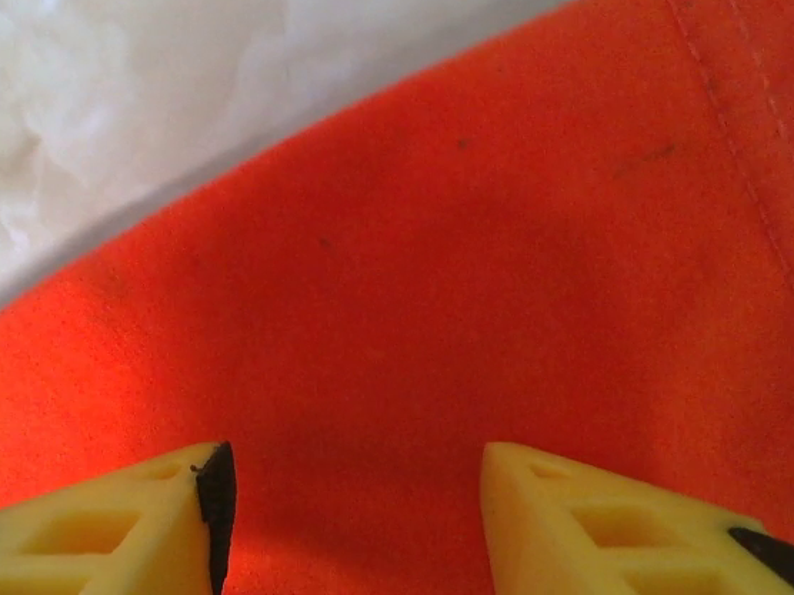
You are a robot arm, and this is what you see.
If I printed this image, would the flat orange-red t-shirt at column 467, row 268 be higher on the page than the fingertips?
yes
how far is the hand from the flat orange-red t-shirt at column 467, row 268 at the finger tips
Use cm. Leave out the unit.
3.9
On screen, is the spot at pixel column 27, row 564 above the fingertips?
no
